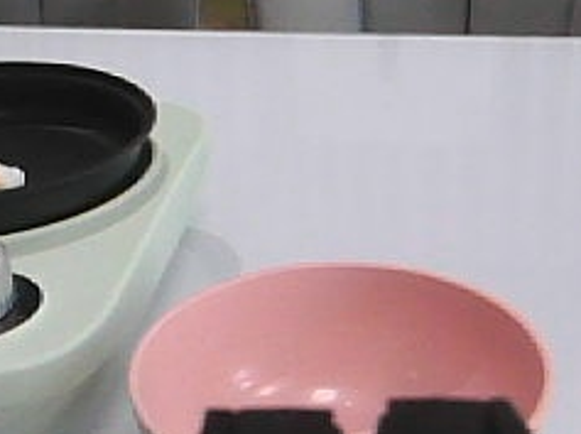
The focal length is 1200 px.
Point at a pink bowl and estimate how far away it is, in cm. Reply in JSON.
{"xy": [341, 339], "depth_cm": 41.7}
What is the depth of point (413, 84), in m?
0.800
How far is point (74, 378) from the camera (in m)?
0.395
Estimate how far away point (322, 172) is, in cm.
66.7
